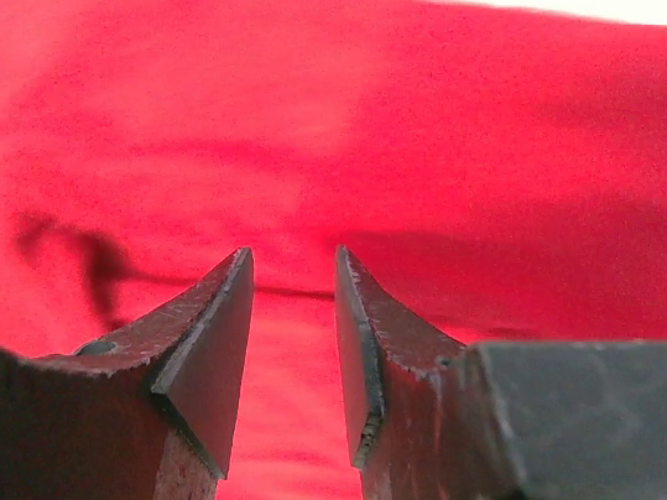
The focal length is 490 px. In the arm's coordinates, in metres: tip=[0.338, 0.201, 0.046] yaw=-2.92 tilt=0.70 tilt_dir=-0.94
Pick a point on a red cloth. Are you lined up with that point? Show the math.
Red cloth: pixel (155, 116)
Going straight down, the gripper lands at: (321, 232)
Gap right in the image ≈ -0.068 m
Gap up in the image ≈ 0.040 m
Image right, in the arm's axes = (cos(yaw), sin(yaw)) = (cos(-2.92), sin(-2.92)) = (-0.976, -0.220)
Image up, in the arm's axes = (-sin(yaw), cos(yaw)) = (0.220, -0.976)
Move = gap right · image right + gap up · image up = -0.068 · (-0.976, -0.220) + 0.040 · (0.220, -0.976) = (0.075, -0.024) m
Goal = tip + move = (0.338, 0.201) + (0.075, -0.024) = (0.413, 0.177) m
Distance to move = √(0.075² + (-0.024)²) = 0.079 m
Lined up (within 0.02 m)? 0.079 ≥ 0.02, so no
